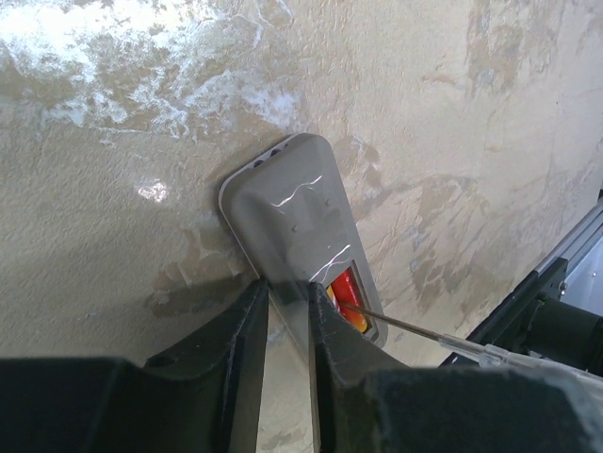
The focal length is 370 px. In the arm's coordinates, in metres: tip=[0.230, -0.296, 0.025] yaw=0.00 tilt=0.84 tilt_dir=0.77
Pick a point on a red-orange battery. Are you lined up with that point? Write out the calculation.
Red-orange battery: pixel (344, 290)
Going straight down, the gripper lands at: (287, 290)
Error right in the picture ≈ 0.033 m
Error up in the picture ≈ -0.010 m
Picture right, in the arm's axes = (cos(yaw), sin(yaw)) = (cos(0.00), sin(0.00)) = (1.000, 0.000)
Picture up, in the arm's axes = (-sin(yaw), cos(yaw)) = (0.000, 1.000)
Move = error right × picture right + error up × picture up = 0.033 × (1.000, 0.000) + (-0.010) × (0.000, 1.000) = (0.033, -0.010) m
Goal = tip + move = (0.230, -0.296) + (0.033, -0.010) = (0.263, -0.306) m
Length of the move = √(0.033² + (-0.010)²) = 0.034 m
Lined up (within 0.02 m)? 0.034 ≥ 0.02, so no
